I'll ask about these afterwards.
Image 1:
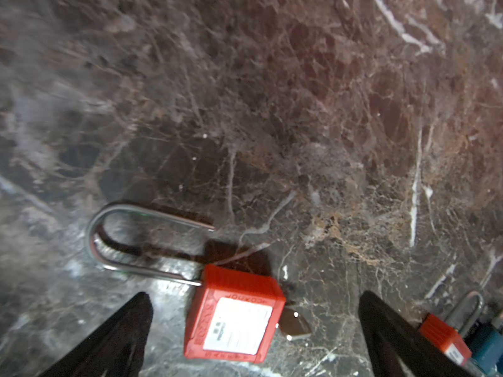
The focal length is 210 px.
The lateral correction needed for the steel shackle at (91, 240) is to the left.
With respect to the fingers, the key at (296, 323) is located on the right.
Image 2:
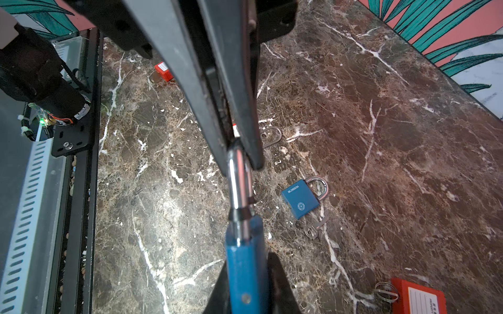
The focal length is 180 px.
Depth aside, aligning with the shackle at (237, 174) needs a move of 3 mm to the left and 55 mm up.
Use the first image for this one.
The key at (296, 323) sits 137 mm from the camera.
